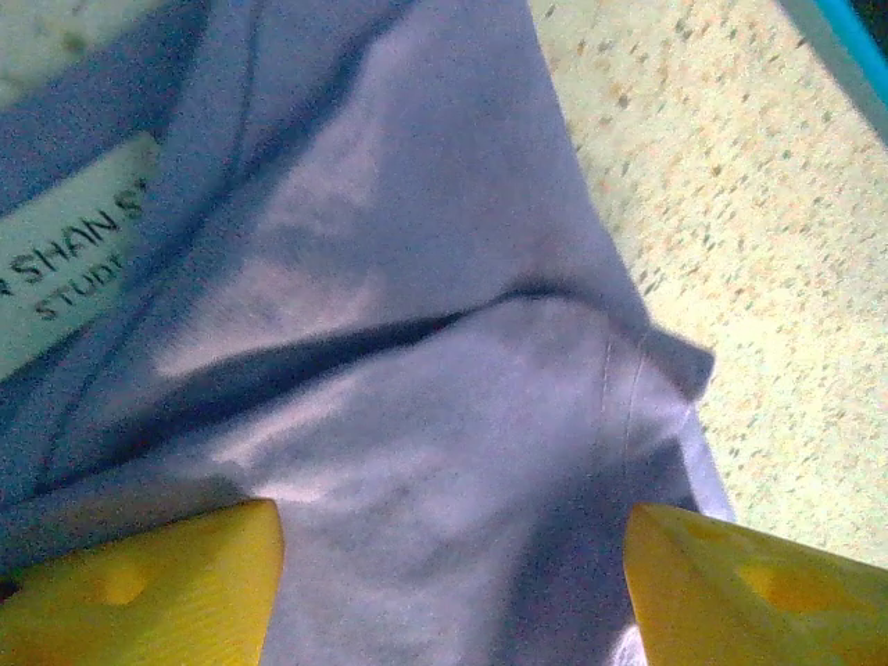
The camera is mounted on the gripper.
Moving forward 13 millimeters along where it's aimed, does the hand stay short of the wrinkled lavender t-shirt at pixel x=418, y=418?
yes

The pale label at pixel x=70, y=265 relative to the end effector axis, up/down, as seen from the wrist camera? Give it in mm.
up by 47 millimeters

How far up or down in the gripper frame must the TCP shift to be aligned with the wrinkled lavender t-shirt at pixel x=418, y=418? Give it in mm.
up by 4 millimeters

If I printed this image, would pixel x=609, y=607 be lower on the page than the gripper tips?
yes

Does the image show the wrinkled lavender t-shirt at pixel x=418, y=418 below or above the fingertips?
above

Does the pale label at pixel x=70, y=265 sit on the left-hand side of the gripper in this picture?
yes

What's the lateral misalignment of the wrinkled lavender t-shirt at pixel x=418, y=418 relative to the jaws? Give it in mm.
left by 7 millimeters

